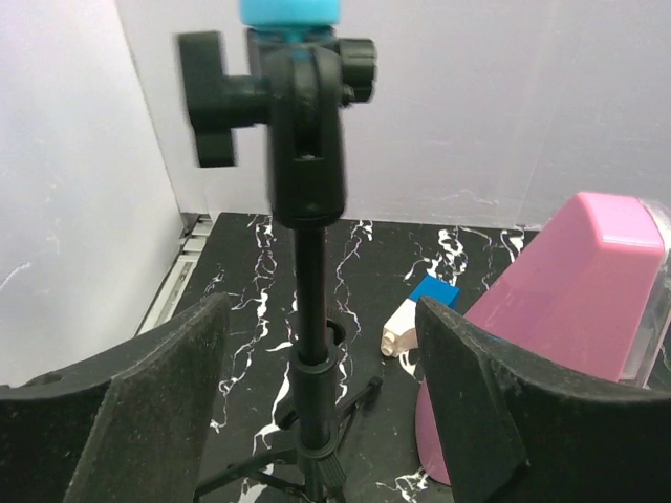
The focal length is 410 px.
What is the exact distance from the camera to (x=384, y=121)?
41.6cm

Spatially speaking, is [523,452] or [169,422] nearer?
[523,452]

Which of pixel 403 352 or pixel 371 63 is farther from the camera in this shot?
pixel 403 352

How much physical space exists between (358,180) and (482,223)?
15.7 cm

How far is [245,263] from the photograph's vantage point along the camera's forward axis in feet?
1.432

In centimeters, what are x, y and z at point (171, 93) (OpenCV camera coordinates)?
(-15.9, -16.4, 41.6)

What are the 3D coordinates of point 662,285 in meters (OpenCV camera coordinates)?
(0.136, 0.012, 0.165)

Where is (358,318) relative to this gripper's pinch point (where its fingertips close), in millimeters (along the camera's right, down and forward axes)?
(30, 40, 231)

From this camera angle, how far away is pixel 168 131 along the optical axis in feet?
1.451

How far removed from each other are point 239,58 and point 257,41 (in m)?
0.308

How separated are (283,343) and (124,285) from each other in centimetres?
16.8

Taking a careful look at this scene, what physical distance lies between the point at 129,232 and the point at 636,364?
1.333 feet

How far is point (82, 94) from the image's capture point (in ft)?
1.059

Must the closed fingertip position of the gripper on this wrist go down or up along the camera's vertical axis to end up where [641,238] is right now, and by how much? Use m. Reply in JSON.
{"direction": "up", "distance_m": 0.025}

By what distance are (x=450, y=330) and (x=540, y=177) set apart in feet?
1.300

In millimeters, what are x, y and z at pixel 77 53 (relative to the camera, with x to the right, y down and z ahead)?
(-195, -156, 315)

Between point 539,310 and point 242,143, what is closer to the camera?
point 539,310

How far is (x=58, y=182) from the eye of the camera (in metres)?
0.302

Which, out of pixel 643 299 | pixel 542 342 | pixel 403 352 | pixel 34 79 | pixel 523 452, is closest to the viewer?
pixel 523 452

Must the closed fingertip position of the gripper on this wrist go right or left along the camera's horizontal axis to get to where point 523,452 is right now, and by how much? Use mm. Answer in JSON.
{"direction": "right", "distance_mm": 36}

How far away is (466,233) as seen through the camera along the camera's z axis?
473mm

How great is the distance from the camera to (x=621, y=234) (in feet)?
0.527

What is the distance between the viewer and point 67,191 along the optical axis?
1.026 feet

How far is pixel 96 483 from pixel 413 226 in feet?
1.453

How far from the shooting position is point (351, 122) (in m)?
0.420

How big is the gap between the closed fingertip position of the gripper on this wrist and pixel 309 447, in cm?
8.7

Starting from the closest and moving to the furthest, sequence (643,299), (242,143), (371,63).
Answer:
1. (371,63)
2. (643,299)
3. (242,143)
